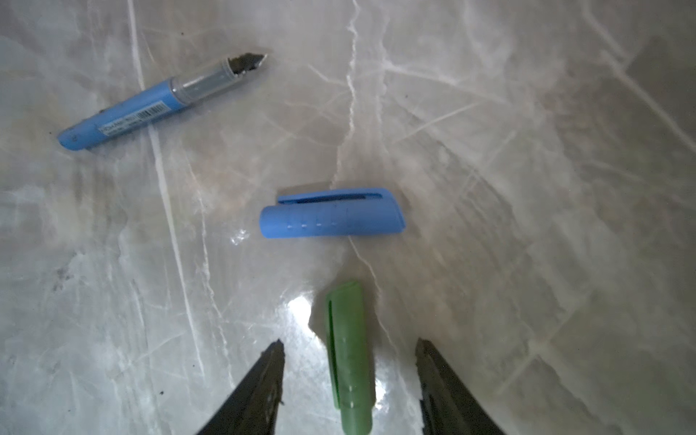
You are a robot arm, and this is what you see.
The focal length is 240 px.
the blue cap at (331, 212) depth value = 95 mm
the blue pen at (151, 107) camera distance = 112 mm
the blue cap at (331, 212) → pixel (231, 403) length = 62 mm
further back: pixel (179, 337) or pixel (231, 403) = pixel (179, 337)
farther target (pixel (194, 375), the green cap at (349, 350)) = pixel (194, 375)
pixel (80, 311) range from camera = 146 mm
